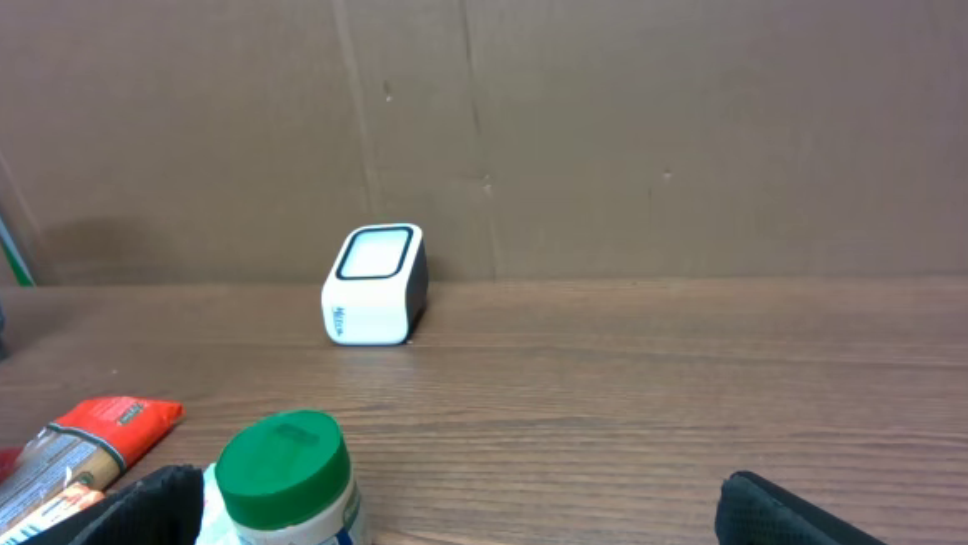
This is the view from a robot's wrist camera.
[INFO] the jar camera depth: 10.5 inches.
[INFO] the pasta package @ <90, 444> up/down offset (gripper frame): 7.5 inches down.
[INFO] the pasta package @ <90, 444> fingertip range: 16.3 inches.
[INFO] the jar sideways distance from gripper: 3.5 inches to the left.
